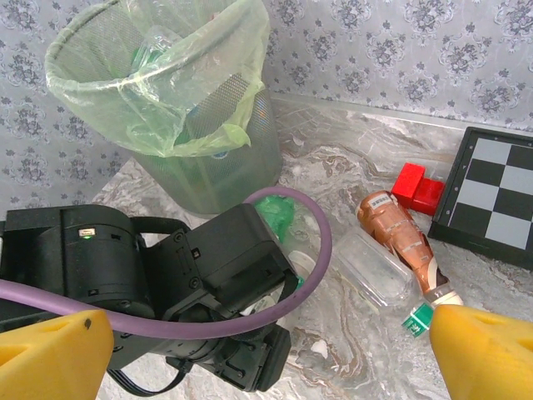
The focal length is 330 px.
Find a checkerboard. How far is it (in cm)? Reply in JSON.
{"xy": [484, 216], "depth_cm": 39.7}
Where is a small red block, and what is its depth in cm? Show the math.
Location: (411, 175)
Edges: (397, 180), (417, 188)
Span in the image = √((417 - 397)² + (188 - 180)²) = 22 px
Actual span ≈ 2.9 cm
Distance from the camera = focal length · actual span / span in the image = 330 · 2.9 / 22 = 43.5 cm
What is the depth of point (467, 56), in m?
0.480
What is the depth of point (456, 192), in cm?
42.3
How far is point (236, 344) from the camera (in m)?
0.283
